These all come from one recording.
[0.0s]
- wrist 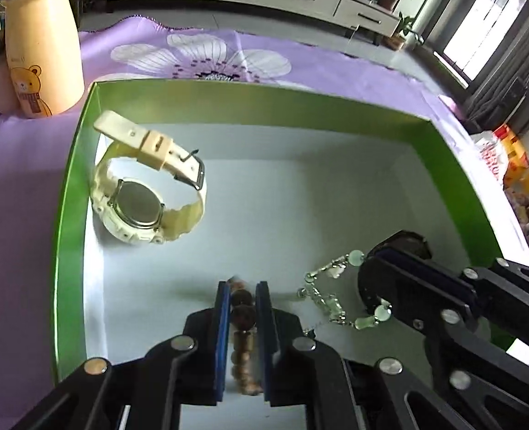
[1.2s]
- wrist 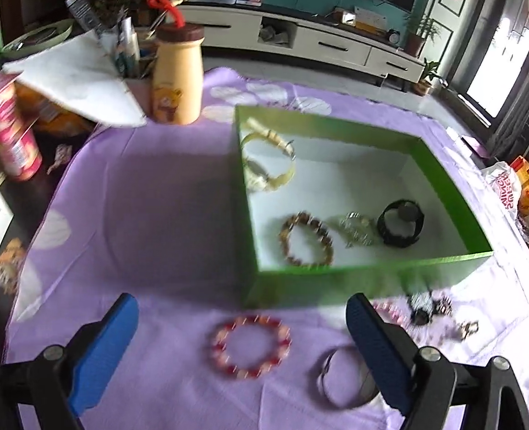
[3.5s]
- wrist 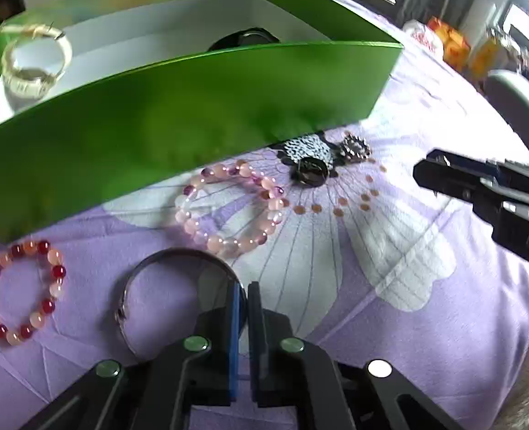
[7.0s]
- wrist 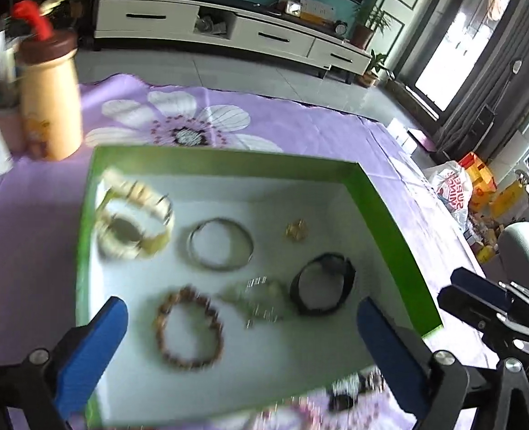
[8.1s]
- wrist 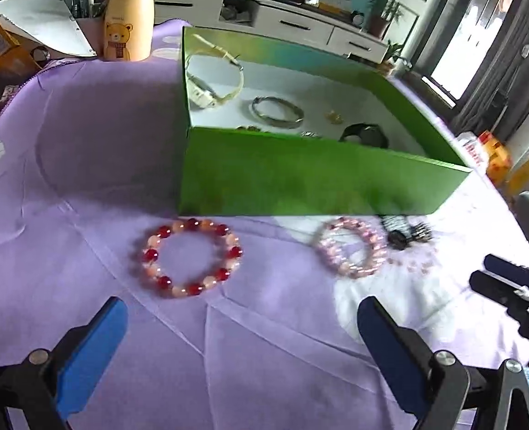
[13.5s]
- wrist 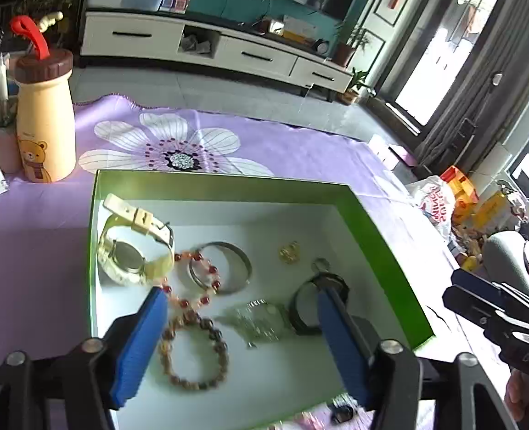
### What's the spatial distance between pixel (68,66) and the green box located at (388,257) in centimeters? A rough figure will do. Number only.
37

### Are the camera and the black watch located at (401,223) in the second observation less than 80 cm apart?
Yes.

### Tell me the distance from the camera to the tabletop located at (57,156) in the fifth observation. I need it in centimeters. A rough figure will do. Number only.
18

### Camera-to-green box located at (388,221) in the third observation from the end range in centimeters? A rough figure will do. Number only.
27

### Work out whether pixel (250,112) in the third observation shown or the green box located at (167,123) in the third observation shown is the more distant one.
pixel (250,112) in the third observation shown

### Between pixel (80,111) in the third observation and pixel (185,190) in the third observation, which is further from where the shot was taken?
pixel (185,190) in the third observation

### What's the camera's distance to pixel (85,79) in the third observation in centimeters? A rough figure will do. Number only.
19

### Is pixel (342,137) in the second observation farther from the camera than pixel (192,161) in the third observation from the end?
Yes.

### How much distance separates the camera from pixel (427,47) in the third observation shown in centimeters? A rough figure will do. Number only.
89

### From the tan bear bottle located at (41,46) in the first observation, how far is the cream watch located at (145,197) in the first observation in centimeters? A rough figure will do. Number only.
16

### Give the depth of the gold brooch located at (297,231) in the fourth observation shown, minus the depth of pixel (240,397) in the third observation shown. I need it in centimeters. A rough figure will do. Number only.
20

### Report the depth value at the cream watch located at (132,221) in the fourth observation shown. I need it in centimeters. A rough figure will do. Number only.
22

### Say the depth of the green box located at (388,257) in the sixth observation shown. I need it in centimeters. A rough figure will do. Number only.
28

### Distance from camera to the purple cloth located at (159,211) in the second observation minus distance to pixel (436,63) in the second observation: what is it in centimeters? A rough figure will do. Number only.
-179

